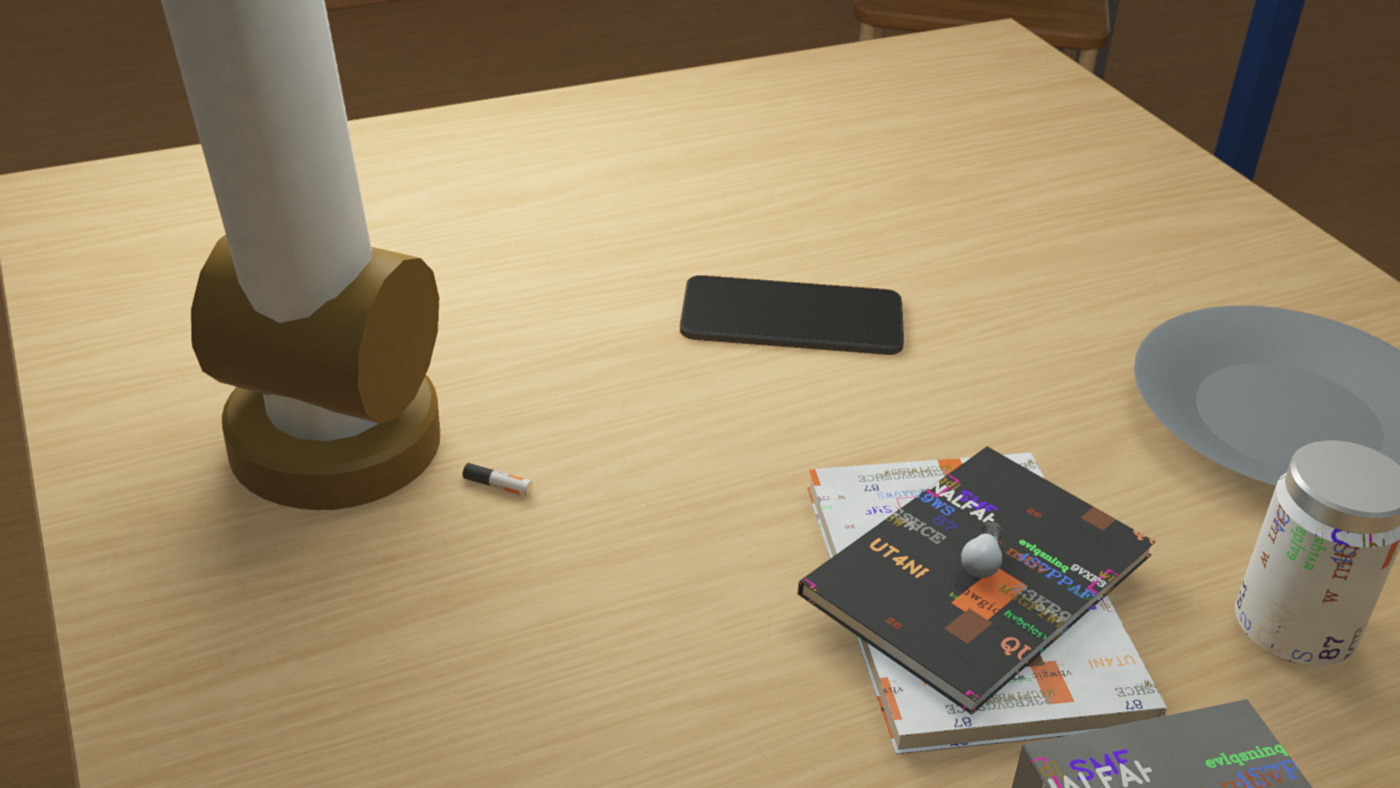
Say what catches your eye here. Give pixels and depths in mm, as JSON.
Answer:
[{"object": "jar", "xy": [1322, 553], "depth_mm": 789}, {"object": "battery", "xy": [497, 479], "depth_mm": 928}]

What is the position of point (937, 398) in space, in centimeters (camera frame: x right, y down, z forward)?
(16.2, 0.3, 102.8)

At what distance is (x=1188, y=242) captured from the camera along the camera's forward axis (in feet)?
3.970

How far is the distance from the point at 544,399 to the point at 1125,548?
15.22 inches

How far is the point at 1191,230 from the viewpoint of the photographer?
48.25 inches

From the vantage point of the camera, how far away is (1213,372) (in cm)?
105.9

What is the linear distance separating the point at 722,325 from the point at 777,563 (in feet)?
0.782

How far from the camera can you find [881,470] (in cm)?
94.0

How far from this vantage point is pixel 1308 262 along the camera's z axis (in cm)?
119.2

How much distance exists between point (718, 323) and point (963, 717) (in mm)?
387

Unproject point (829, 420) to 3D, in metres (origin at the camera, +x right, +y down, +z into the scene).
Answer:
(0.086, 0.018, 1.004)

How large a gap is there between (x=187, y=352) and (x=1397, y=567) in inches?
31.34

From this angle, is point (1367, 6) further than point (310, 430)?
Yes

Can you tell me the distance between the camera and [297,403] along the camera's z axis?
895mm

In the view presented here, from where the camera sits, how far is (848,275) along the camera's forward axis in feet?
3.774

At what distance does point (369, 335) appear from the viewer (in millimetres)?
852

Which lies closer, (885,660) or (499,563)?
(885,660)

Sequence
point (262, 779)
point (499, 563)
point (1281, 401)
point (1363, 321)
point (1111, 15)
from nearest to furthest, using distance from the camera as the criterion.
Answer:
point (262, 779) < point (499, 563) < point (1281, 401) < point (1363, 321) < point (1111, 15)
